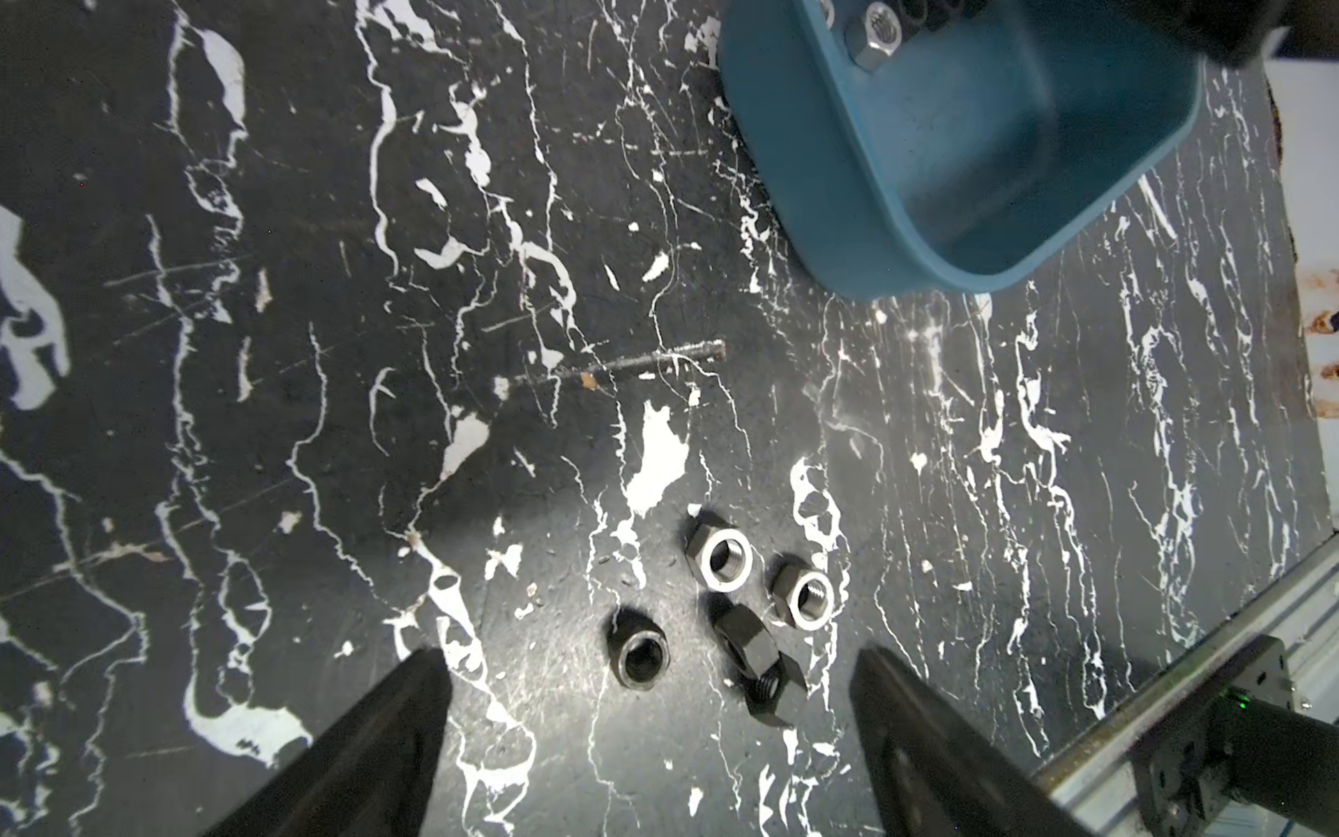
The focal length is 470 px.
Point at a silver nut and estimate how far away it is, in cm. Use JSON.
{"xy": [802, 588], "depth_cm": 21.2}
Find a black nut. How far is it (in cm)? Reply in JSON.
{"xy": [741, 632], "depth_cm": 18.0}
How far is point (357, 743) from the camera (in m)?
0.069
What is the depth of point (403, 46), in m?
0.162
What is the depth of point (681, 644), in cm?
19.1
